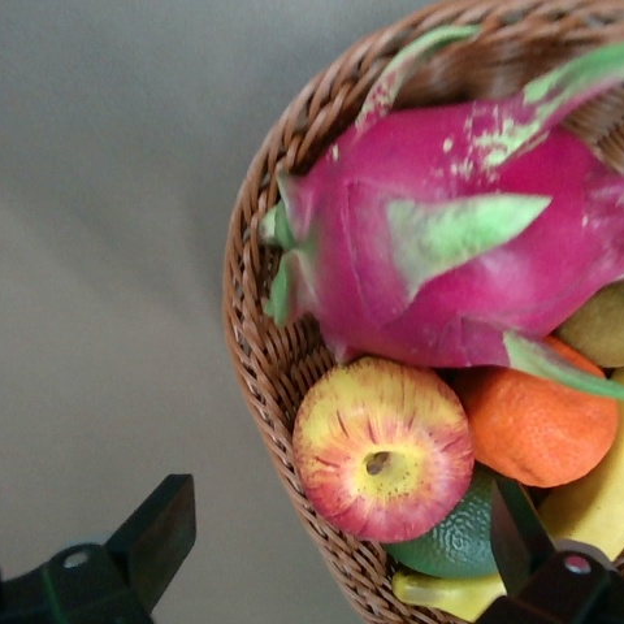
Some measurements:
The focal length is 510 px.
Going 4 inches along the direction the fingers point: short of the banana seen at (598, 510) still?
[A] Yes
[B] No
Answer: B
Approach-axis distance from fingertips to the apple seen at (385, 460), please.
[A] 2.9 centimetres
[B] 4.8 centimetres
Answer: A
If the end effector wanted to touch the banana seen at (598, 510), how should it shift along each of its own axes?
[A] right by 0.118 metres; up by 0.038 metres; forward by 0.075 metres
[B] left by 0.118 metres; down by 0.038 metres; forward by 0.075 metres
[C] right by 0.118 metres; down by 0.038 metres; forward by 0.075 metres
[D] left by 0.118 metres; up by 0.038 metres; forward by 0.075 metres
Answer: C
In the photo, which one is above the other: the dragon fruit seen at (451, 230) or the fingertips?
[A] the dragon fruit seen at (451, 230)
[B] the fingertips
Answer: A
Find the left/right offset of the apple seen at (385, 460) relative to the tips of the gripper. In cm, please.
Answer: right by 1.4 centimetres
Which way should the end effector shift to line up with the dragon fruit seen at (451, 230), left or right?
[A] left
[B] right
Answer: B
